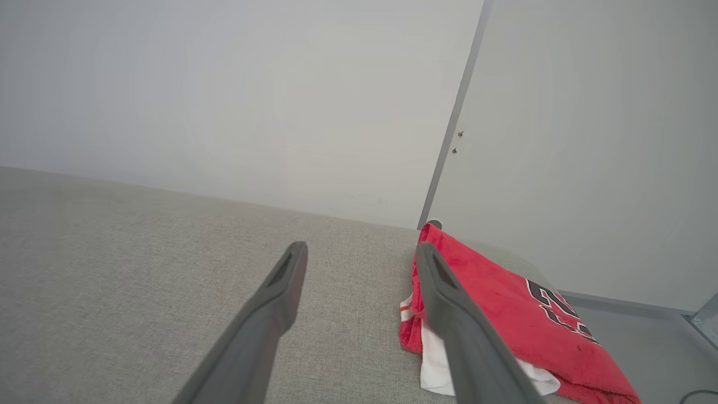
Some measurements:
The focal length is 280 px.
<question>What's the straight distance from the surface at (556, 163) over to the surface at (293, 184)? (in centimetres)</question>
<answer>63.0 cm</answer>
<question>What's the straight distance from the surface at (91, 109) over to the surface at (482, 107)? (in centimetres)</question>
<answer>83.0 cm</answer>
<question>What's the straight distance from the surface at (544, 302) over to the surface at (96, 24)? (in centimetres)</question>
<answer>83.9 cm</answer>
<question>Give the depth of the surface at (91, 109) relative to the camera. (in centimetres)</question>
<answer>54.3 cm</answer>
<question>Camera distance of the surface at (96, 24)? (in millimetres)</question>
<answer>470 mm</answer>
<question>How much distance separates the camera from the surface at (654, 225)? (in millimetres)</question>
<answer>723 mm</answer>
